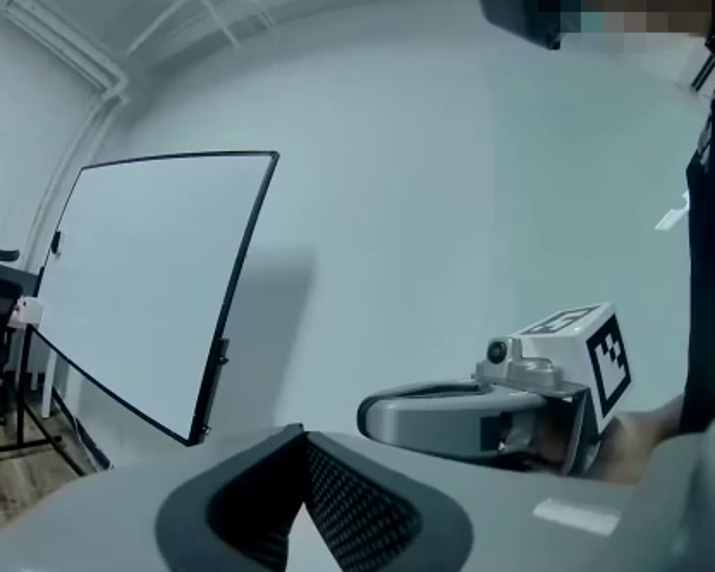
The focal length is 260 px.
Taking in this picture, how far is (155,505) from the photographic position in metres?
0.039

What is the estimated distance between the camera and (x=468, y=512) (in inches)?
2.01

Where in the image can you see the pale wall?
(480, 158)

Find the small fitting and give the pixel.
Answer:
(215, 356)

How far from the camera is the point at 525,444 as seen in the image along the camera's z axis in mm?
128

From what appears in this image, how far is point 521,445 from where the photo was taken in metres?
0.127

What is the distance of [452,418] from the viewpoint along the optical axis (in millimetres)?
119

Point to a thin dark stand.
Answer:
(31, 440)

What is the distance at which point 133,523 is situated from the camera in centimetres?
3.2

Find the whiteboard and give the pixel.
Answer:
(160, 291)
